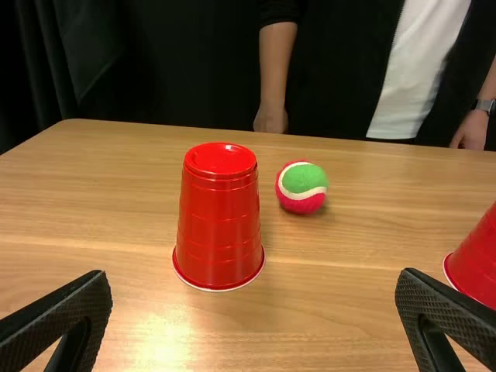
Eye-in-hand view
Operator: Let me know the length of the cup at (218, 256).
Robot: 13.5 centimeters.
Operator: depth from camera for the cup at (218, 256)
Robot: 26.3 centimeters.
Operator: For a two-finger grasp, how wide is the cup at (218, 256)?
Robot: 7.0 centimeters.
